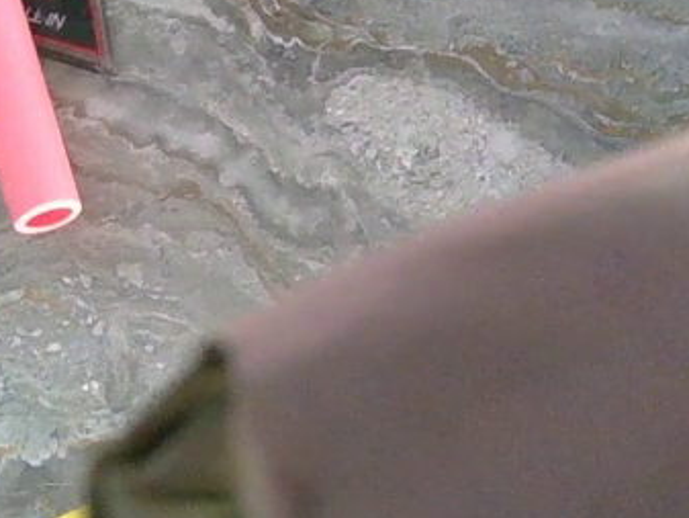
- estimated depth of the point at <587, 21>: 11.9 inches
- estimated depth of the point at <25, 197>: 9.4 inches
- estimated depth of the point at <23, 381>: 10.2 inches
